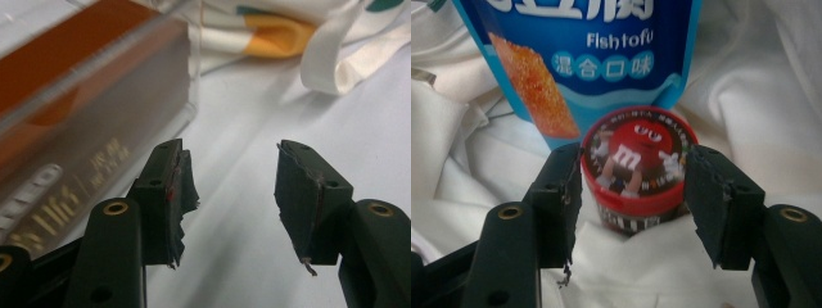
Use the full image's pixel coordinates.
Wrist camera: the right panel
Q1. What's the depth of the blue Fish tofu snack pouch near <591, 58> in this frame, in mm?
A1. 151

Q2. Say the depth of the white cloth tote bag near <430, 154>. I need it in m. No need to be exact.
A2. 0.21

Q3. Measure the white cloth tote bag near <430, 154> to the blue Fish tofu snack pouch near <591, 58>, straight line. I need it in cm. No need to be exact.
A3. 15

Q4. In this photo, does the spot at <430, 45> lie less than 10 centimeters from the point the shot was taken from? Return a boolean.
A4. false

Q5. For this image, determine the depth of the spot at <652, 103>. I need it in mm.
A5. 181

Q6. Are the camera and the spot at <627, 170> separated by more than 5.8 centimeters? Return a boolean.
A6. true

